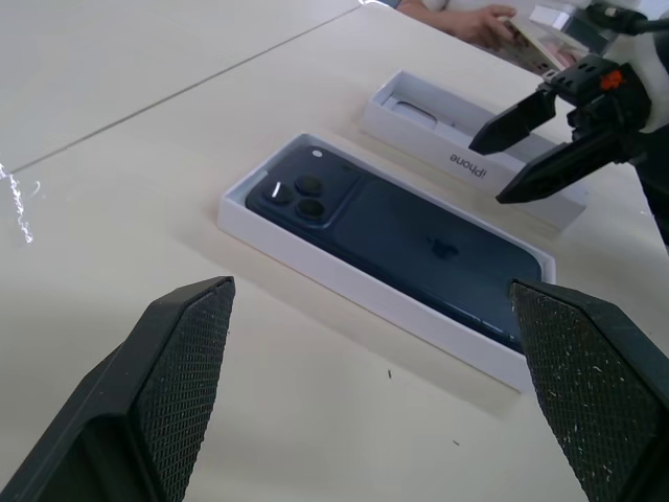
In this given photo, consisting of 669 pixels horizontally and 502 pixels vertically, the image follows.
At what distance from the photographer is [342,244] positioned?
196mm

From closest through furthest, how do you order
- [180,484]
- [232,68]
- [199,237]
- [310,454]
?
[180,484] < [310,454] < [199,237] < [232,68]

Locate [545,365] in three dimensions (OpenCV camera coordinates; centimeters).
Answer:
(4.3, 2.3, 8.4)

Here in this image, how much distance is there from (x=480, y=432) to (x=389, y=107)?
27.7 cm

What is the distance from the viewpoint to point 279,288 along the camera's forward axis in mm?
187

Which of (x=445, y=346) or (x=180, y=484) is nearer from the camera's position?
(x=180, y=484)

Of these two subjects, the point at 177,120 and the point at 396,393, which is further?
the point at 177,120

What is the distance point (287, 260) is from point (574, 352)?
0.451 ft

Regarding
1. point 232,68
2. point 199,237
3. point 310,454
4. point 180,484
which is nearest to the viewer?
point 180,484

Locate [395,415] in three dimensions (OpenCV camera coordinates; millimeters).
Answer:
(24, 63, 161)

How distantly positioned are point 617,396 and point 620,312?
17mm

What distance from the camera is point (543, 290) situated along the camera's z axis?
89mm

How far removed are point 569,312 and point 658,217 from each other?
0.309 metres

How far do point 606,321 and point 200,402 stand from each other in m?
0.076

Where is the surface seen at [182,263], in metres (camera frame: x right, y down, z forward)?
(-0.067, 0.004, 0.181)

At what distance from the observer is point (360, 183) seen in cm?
23.7

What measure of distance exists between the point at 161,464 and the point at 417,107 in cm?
36.3

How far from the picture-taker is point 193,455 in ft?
0.251

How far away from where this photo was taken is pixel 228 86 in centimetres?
29.7

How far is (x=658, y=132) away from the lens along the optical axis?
9.10 inches

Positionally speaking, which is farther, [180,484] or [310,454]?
[310,454]

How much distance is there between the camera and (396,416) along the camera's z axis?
0.526 feet

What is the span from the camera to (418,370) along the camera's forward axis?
0.585 feet
